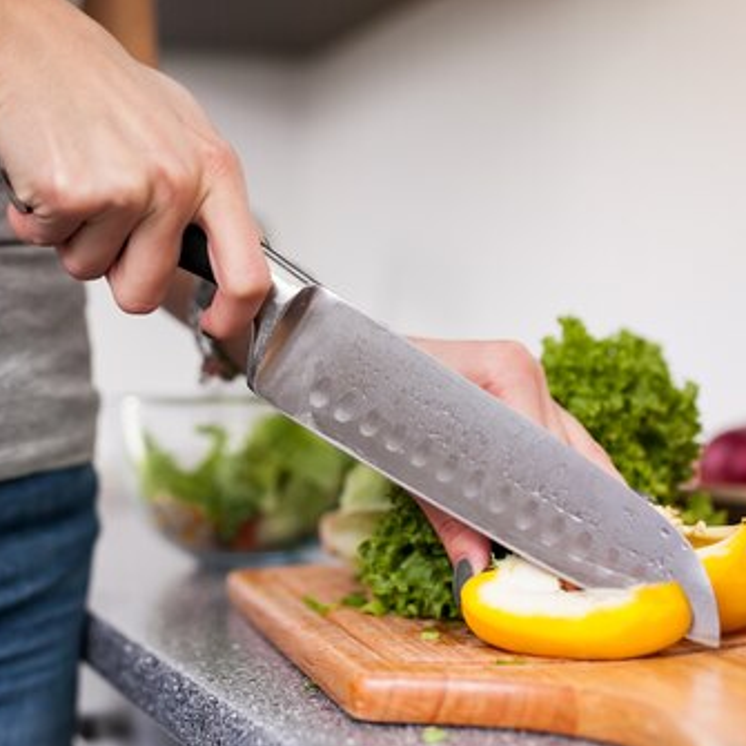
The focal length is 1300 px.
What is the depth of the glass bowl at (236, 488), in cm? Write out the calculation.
Endpoints: (131, 465), (351, 465)
True size ≈ 21.0 cm
Size in pixels = 351 - 131 = 220 px
Depth = focal length × true size / size in pixels = 1300 × 21.0 / 220 = 124.1 cm
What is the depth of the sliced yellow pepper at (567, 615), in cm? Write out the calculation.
Endpoints: (459, 595), (687, 633)
True size ≈ 11.7 cm
Size in pixels = √((687 - 459)² + (633 - 595)²) = 231 px
Depth = focal length × true size / size in pixels = 1300 × 11.7 / 231 = 65.8 cm
